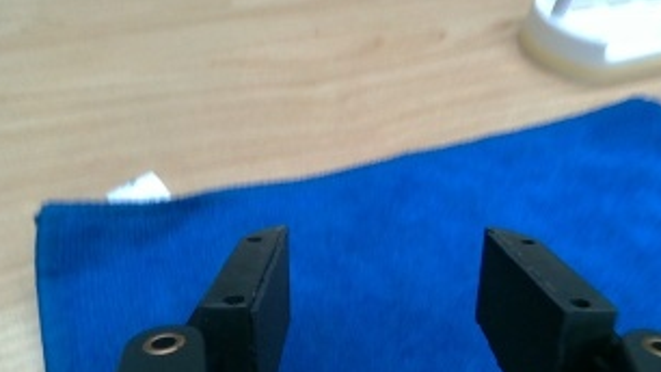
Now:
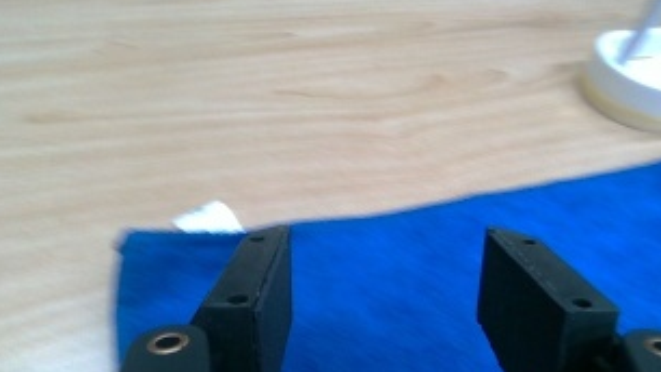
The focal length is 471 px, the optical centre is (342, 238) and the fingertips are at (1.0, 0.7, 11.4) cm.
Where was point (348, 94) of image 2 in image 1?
[286, 60]
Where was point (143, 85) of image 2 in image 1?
[74, 62]
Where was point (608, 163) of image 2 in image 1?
[543, 114]
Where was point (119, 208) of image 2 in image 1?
[50, 185]
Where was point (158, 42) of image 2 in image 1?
[89, 17]
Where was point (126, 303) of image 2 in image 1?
[49, 274]
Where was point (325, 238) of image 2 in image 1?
[261, 205]
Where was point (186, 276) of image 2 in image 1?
[116, 246]
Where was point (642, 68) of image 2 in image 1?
[581, 19]
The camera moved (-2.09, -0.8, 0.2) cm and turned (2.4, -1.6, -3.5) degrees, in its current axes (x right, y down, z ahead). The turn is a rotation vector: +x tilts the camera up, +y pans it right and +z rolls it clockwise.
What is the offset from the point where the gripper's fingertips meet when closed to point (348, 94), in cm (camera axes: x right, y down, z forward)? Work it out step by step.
Same point in image 1: (286, 60)
Lens distortion: small
With the camera's turn undone = (286, 60) rotated by (-2.4, 1.6, 3.5) degrees = (310, 80)
Disparity in x = 310 − 348 = -38 px
Pixels from centre = 310 − 342 = -32 px
Depth = (focal length × move right − pixels from centre × move ahead) ÷ disparity = (471 × (-2.09) − (-32) × 0.2) ÷ (-38) = (-984.39 − (-6.4)) ÷ (-38) = -977.99 ÷ (-38) = 25.7 cm
Right of the camera = (x − centre x) × depth ÷ focal length = (348 − 342) × 25.7 ÷ 471 = 0.3 cm
Down from the camera = (y − centre y) × depth ÷ focal length = (94 − 238) × 25.7 ÷ 471 = -7.9 cm
From the fingertips = (right, down, depth) − fingertips = (0.3, -7.9, 25.7) − (1.0, 0.7, 11.4) = (-0.7, -8.6, 14.3) cm
If I closed now, would that point be between the fingertips? no
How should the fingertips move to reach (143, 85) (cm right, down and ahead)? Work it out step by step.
Same point in image 1: (74, 62)
Lens distortion: small
With the camera's turn undone = (74, 62) rotated by (-2.4, 1.6, 3.5) degrees = (105, 71)
Disparity in x = 105 − 143 = -38 px
Pixels from centre = 105 − 342 = -237 px
Depth = (focal length × move right − pixels from centre × move ahead) ÷ disparity = (471 × (-2.09) − (-237) × 0.2) ÷ (-38) = (-984.39 − (-47.4)) ÷ (-38) = -936.99 ÷ (-38) = 24.7 cm
Right of the camera = (x − centre x) × depth ÷ focal length = (143 − 342) × 24.7 ÷ 471 = -10.4 cm
Down from the camera = (y − centre y) × depth ÷ focal length = (85 − 238) × 24.7 ÷ 471 = -8.0 cm
From the fingertips = (right, down, depth) − fingertips = (-10.4, -8.0, 24.7) − (1.0, 0.7, 11.4) = (-11.4, -8.7, 13.3) cm
If I closed now, would that point be between the fingertips? no
